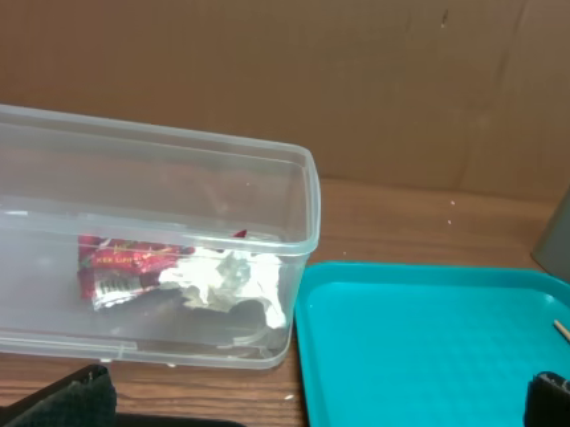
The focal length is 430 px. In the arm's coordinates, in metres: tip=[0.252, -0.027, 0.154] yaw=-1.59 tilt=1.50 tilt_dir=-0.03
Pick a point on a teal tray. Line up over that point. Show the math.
Teal tray: pixel (428, 340)
Going straight down, the gripper lands: below the image
Error right in the image ~ 0.120 m
Error up in the image ~ 0.205 m
Image right, in the arm's axes = (cos(yaw), sin(yaw)) = (cos(-1.59), sin(-1.59)) = (-0.019, -1.000)
Image up, in the arm's axes = (-sin(yaw), cos(yaw)) = (1.000, -0.019)
Move = error right * image right + error up * image up = 0.120 * (-0.019, -1.000) + 0.205 * (1.000, -0.019) = (0.203, -0.124) m
Target = tip + move = (0.252, -0.027) + (0.203, -0.124) = (0.455, -0.151) m
Length of the move = sqrt(0.203**2 + (-0.124)**2) = 0.238 m
Lined up already (within 0.02 m)? 0.238 >= 0.02, so no
